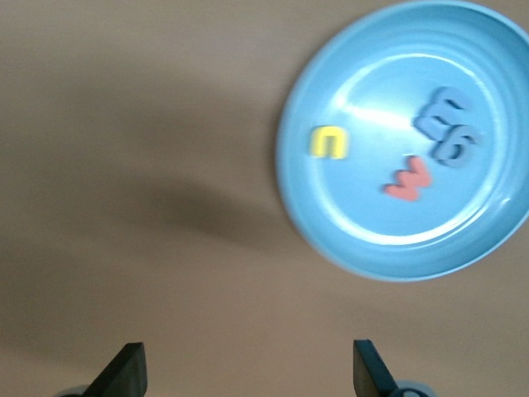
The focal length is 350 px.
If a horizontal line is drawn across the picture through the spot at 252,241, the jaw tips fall below it.
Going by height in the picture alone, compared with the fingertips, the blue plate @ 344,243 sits higher.
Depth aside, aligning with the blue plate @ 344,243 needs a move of 0.07 m right and 0.03 m up.
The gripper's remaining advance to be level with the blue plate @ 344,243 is 0.12 m.
